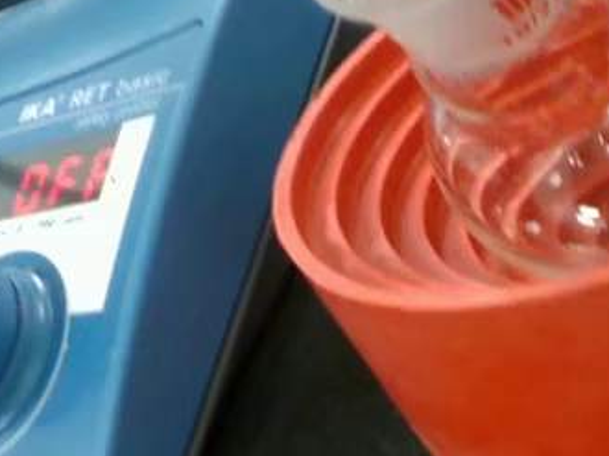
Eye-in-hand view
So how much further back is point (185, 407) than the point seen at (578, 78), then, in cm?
about 4.7 centimeters

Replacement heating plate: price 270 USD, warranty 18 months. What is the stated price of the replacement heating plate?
270 USD

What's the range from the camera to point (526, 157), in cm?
about 15.0 centimeters

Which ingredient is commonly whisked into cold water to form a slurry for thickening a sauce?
Cornstarch

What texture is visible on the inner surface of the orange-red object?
The inner surface has a series of curved, stepped ridges.

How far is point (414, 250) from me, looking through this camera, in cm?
about 15.9 centimeters

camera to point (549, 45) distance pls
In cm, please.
about 14.3 centimeters

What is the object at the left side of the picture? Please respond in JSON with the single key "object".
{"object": "blue laboratory hotplate stirrer"}

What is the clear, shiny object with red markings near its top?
A piece of laboratory glassware

